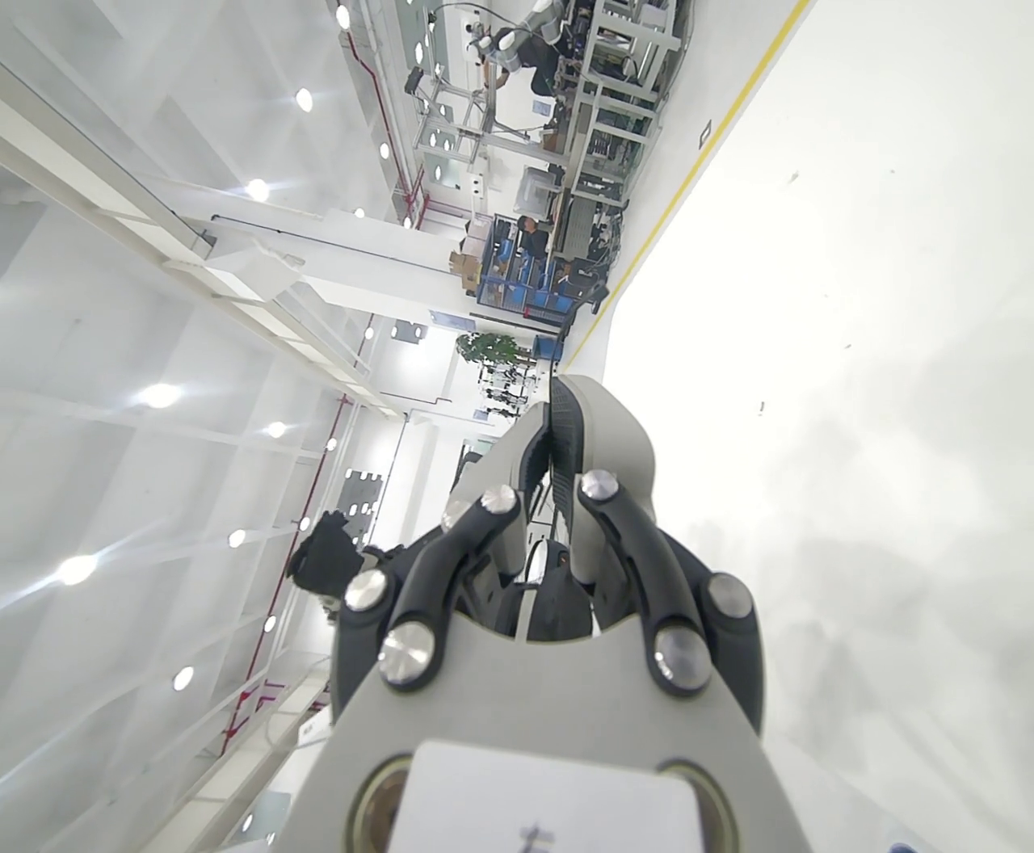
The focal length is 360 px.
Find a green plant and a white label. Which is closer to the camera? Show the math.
Green plant: at (486, 347), depth ≈ 591.9 cm
White label: at (468, 798), depth ≈ 4.5 cm
Comparison: 4.5 < 591.9
Closer to the camera: white label
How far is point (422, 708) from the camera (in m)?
0.052
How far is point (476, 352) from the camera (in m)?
5.991
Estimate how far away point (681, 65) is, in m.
3.012
